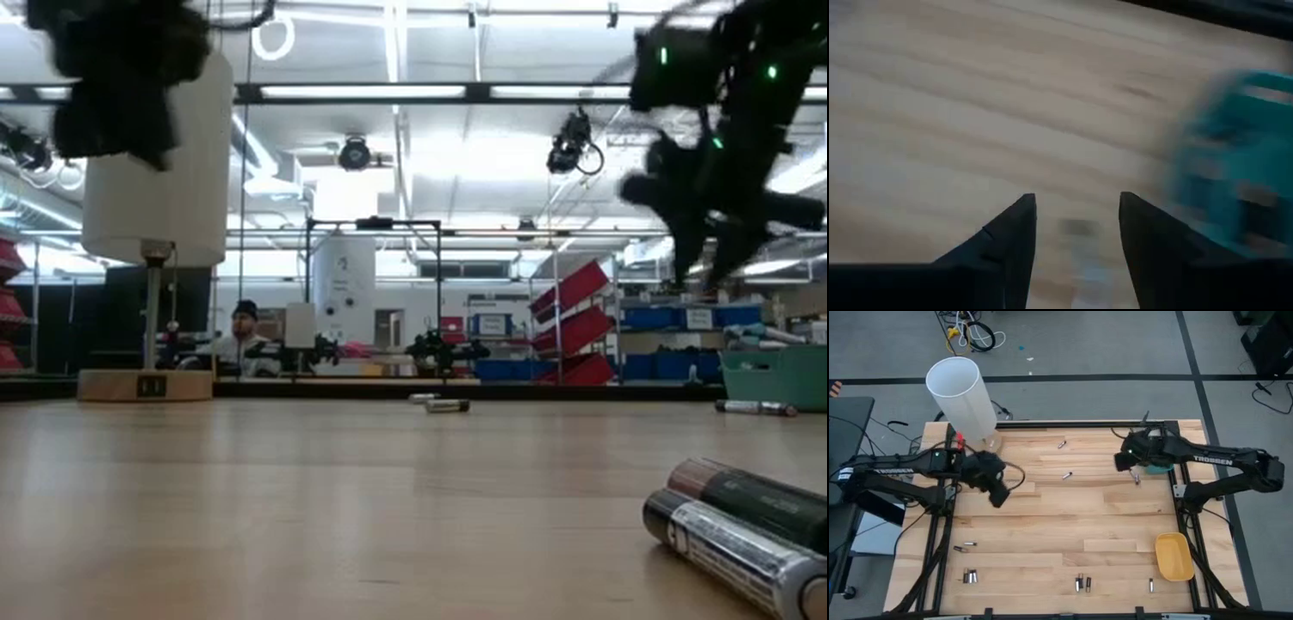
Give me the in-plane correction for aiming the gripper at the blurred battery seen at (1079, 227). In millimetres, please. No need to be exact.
15 right / 73 down
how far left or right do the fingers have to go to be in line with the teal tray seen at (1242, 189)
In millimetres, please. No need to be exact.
139 right
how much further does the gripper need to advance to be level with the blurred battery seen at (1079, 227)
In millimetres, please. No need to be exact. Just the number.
87
